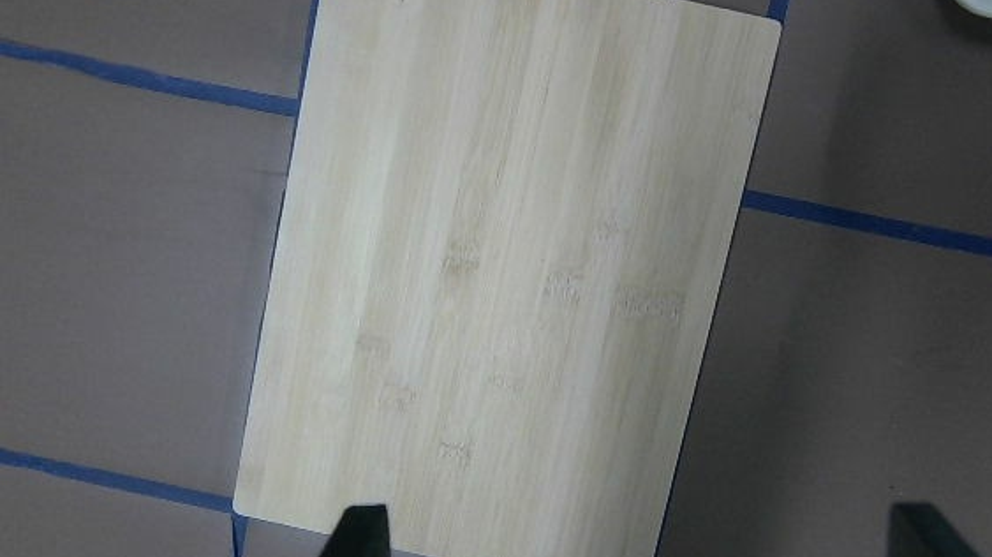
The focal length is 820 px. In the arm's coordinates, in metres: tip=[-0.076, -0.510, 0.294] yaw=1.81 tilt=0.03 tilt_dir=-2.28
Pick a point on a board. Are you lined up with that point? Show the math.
Board: pixel (522, 147)
Spot straight below the gripper: (605, 293)
Gap right in the picture ≈ -0.043 m
Gap up in the picture ≈ 0.081 m
Picture right, in the arm's axes = (cos(yaw), sin(yaw)) = (cos(1.81), sin(1.81)) = (-0.237, 0.972)
Picture up, in the arm's axes = (-sin(yaw), cos(yaw)) = (-0.972, -0.237)
Move = gap right × picture right + gap up × picture up = -0.043 × (-0.237, 0.972) + 0.081 × (-0.972, -0.237) = (-0.069, -0.061) m
New position = tip + move = (-0.076, -0.510) + (-0.069, -0.061) = (-0.145, -0.571) m
Distance to move = √((-0.069)² + (-0.061)²) = 0.092 m
Lined up (within 0.02 m)? 0.092 ≥ 0.02, so no
